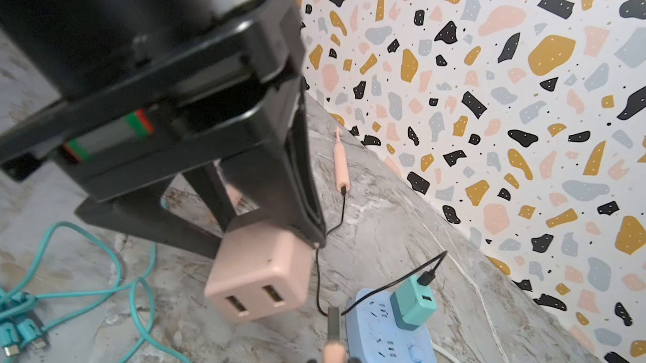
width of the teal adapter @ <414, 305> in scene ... 5.3 cm
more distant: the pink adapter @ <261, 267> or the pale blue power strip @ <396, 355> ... the pale blue power strip
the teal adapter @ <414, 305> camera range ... 32.3 cm
